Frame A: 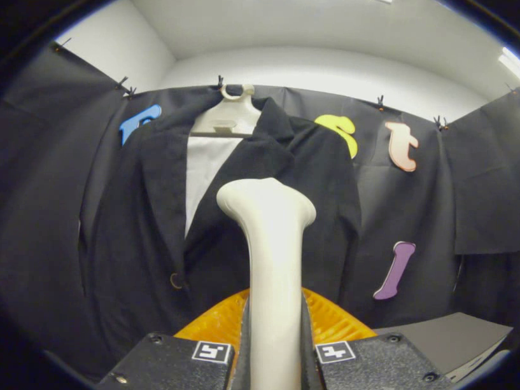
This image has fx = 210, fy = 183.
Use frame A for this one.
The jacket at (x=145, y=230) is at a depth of twenty-four centimetres.
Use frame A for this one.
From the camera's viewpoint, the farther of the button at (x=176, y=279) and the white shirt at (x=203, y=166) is the white shirt.
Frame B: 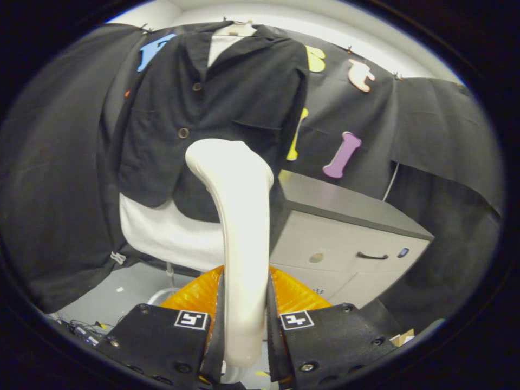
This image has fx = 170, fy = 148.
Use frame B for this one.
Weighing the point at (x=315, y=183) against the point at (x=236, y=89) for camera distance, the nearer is the point at (x=236, y=89).
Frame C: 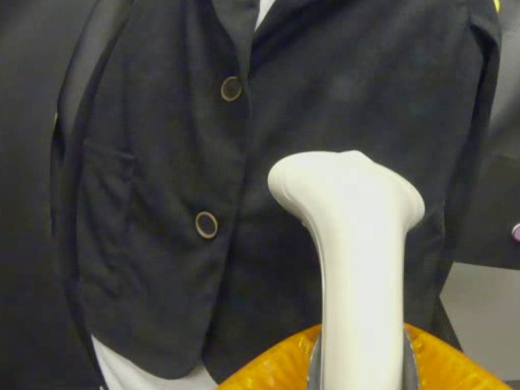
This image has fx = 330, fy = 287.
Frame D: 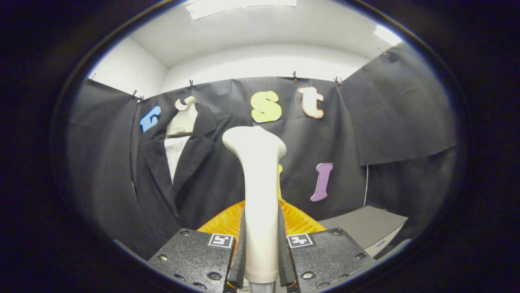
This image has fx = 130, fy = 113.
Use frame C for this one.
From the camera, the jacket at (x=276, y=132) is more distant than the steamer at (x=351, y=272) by fourteen centimetres.
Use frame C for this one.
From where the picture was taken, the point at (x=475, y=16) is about twenty-two centimetres away.
